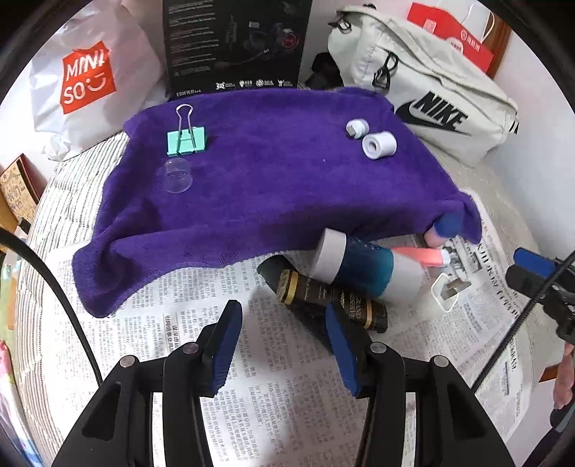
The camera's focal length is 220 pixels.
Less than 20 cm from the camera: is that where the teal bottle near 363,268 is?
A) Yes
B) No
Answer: A
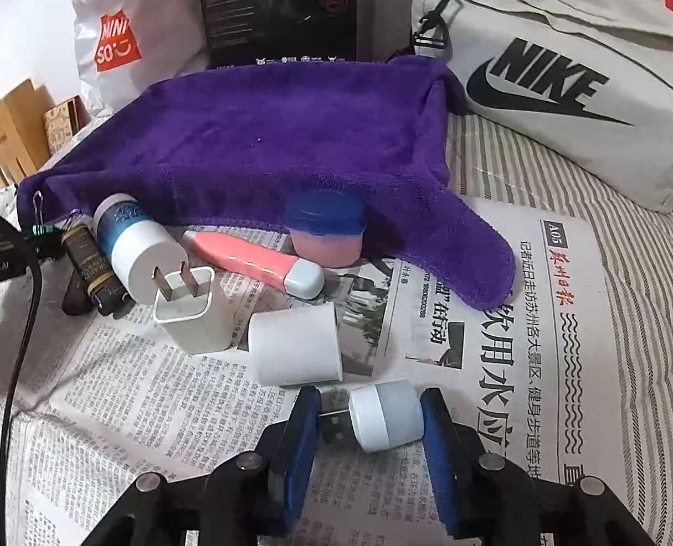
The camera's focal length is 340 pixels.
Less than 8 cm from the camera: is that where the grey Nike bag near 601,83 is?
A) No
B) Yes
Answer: A
